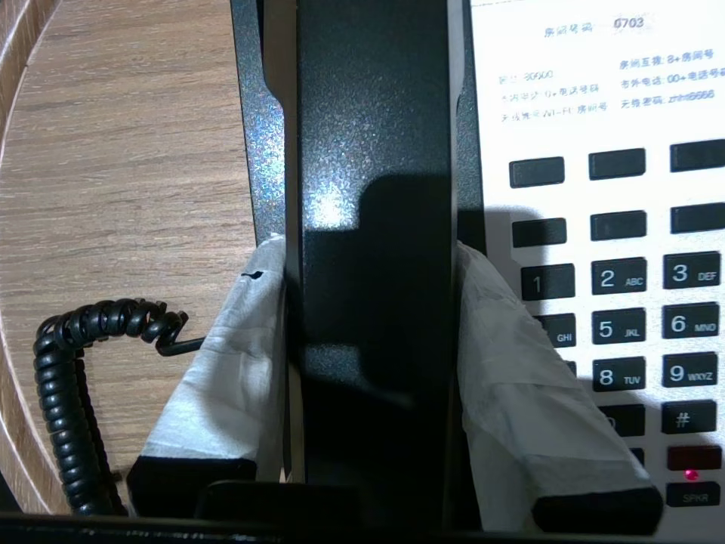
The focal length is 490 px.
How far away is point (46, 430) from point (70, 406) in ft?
0.07

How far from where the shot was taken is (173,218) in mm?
198

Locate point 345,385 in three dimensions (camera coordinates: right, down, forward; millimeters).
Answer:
(-4, 26, 112)

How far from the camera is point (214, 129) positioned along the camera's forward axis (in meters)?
0.20

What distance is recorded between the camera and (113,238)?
198 mm

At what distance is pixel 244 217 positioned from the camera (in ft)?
0.65

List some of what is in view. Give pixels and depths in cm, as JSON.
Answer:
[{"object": "phone handset", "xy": [374, 188], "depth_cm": 11.1}]

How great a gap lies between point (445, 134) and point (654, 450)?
5.00 inches

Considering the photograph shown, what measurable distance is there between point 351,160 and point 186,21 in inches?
5.35

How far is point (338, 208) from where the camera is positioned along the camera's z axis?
0.11 metres

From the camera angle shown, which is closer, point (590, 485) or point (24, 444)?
point (590, 485)

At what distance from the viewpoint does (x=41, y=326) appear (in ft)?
0.62

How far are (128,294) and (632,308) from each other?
187mm

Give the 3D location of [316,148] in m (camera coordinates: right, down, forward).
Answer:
(-0.011, -0.028, 0.110)

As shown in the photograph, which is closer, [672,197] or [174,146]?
[672,197]

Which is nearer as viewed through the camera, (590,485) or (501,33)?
(590,485)

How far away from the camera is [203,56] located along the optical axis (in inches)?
7.73

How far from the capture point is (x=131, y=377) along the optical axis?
19.8 centimetres
